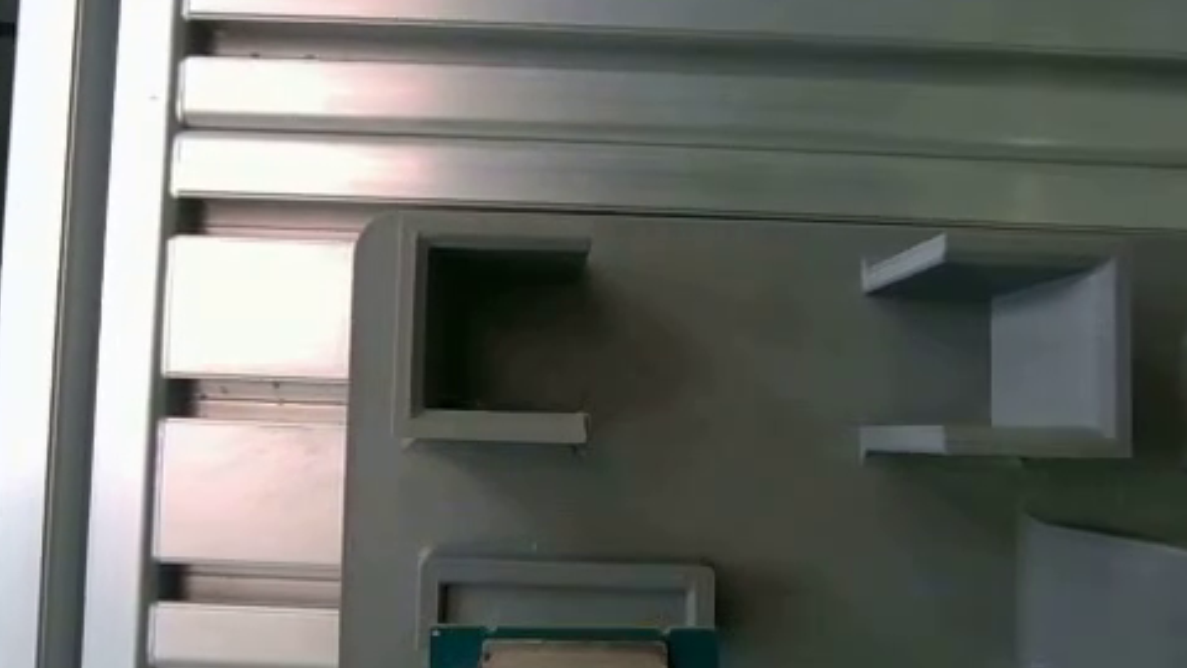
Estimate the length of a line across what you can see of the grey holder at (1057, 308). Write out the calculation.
Physical span: about 3.7 cm
Edge pixels: (995, 246), (995, 456)
Span in pixels = 456 - 246 = 210 px
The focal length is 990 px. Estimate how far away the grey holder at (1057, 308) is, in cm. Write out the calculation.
Depth = focal length * physical span / span in pixels = 990 * 3.7 / 210 = 17.4 cm
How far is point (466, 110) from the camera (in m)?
0.22
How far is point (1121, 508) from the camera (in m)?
0.20
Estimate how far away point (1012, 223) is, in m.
0.21
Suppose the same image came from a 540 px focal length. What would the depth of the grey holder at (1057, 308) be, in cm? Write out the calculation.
Depth = focal length * physical span / span in pixels = 540 * 3.7 / 210 = 9.5 cm
